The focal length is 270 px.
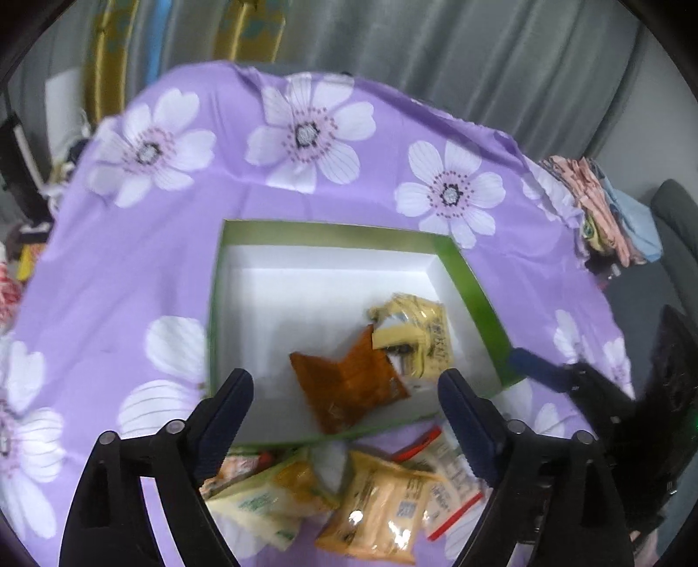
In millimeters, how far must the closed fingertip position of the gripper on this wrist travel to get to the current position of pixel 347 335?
142

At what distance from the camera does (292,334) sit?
0.255 meters

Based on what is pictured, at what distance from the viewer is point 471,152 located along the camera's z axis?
43.7 centimetres

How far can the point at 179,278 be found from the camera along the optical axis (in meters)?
0.246

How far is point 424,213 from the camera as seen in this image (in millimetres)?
471

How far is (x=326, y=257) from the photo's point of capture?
300mm

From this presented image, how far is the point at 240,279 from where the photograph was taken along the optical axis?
273 millimetres

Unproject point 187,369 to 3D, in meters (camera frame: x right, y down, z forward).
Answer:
(-0.138, 0.062, 0.198)

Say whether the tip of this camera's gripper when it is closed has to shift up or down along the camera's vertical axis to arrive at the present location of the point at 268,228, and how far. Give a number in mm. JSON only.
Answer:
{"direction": "up", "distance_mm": 102}

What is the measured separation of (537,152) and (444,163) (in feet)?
2.796

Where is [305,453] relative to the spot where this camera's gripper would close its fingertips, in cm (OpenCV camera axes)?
(-2.5, 5.9, 1.1)

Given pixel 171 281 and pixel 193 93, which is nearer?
pixel 171 281

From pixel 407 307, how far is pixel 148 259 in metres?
0.297

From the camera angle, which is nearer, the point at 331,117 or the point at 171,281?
the point at 171,281

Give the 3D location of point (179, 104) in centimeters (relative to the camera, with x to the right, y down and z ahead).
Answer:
(-28.6, -33.1, 30.3)

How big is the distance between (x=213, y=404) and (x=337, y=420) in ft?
0.425

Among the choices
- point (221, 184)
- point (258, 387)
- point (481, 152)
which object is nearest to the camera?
point (258, 387)

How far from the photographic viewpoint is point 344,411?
190 mm

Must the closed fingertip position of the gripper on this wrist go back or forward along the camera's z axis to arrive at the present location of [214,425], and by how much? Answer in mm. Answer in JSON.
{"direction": "back", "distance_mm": 58}

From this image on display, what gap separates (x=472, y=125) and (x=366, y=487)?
54.0 cm

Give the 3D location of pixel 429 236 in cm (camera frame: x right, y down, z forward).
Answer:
(10.0, -7.5, 30.9)

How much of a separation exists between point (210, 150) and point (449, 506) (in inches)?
22.90

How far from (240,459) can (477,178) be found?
577 mm

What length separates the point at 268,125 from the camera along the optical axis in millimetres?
349

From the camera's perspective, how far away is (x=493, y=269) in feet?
1.380

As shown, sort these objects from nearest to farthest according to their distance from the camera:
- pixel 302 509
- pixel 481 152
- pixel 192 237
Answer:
1. pixel 302 509
2. pixel 192 237
3. pixel 481 152

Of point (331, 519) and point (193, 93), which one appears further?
point (193, 93)
